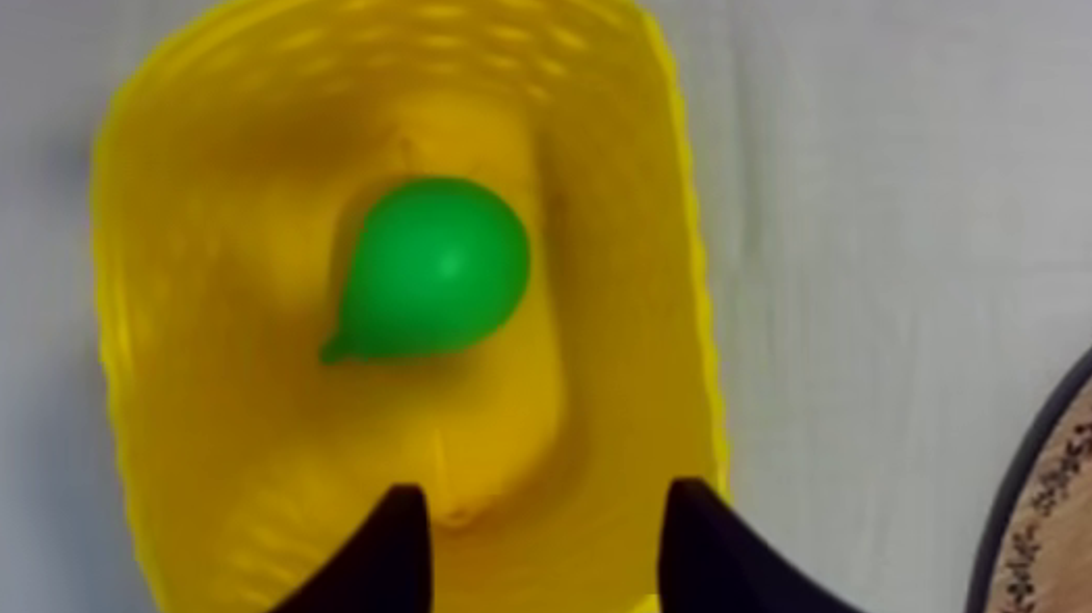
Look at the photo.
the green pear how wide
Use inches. 2.7 inches.
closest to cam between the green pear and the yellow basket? The yellow basket.
